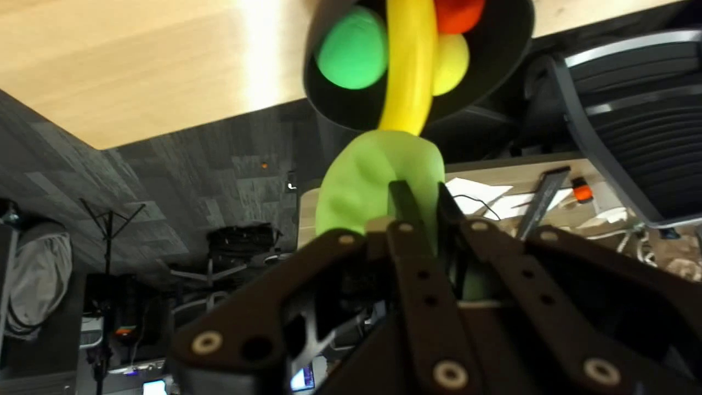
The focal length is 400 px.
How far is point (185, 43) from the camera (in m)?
0.308
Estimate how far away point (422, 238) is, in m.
0.114
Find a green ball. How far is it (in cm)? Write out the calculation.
Pixel: (352, 54)
Opposite edges: (331, 82), (382, 21)
Span in pixels = sqrt((382 - 331)^2 + (82 - 21)^2) = 80 px
Actual span: about 5.5 cm
Distance = focal length * actual span / span in pixels = 400 * 5.5 / 80 = 27.5 cm
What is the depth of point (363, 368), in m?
0.076
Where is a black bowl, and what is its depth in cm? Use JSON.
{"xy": [498, 37], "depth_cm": 28.8}
